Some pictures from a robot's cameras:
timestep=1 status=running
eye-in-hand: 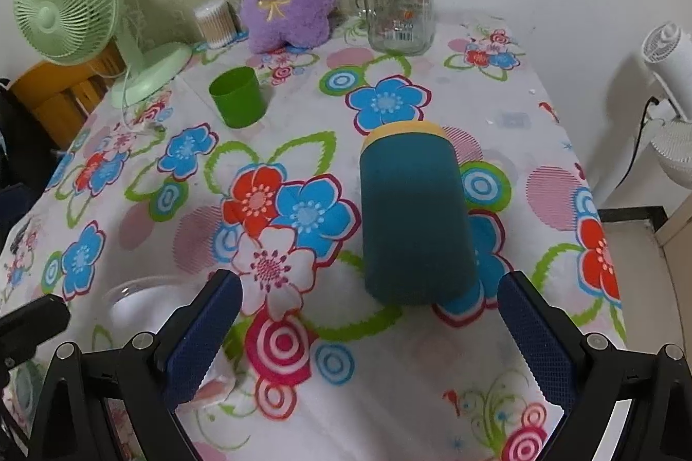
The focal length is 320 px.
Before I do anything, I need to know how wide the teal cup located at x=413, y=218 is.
roughly 0.063 m
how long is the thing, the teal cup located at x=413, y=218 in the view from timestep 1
roughly 0.117 m
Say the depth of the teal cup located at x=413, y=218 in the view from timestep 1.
roughly 0.169 m
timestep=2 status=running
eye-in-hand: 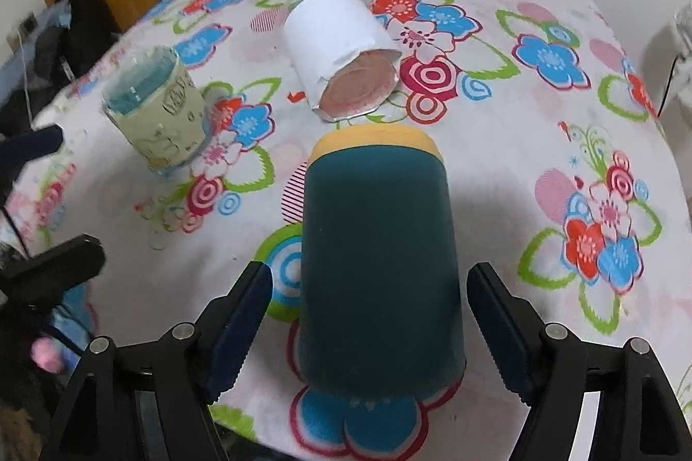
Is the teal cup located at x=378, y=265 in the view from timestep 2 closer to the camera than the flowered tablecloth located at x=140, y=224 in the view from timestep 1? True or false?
true
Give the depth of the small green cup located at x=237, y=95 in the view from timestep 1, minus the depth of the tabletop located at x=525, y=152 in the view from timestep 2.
0.090 m
